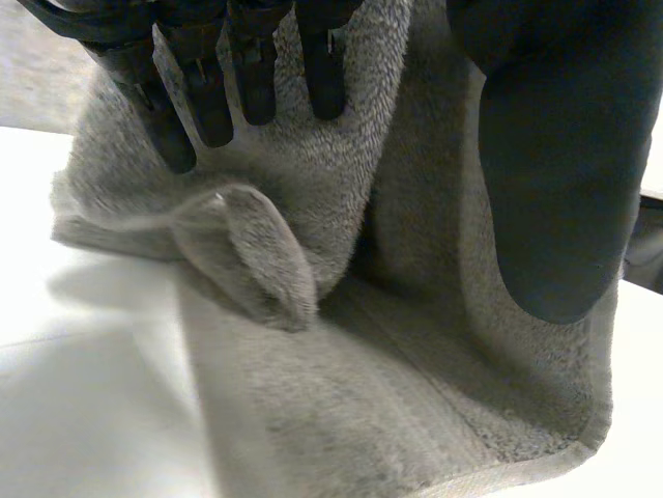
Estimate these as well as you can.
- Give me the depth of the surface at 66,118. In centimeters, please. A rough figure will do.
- 59 centimeters or so.
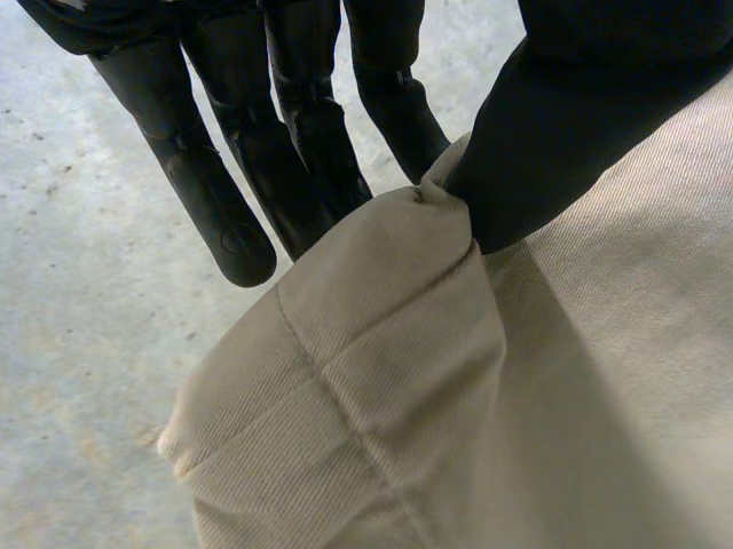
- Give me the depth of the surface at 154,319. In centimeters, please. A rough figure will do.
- 62 centimeters or so.
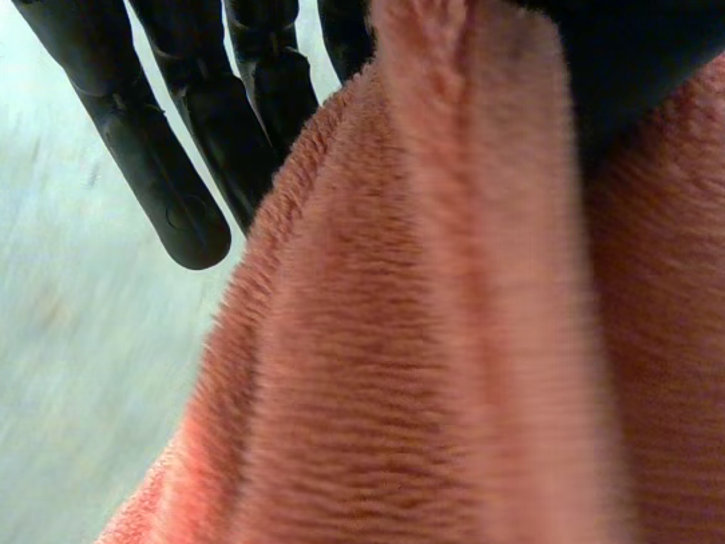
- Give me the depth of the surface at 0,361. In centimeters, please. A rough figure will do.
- 48 centimeters or so.
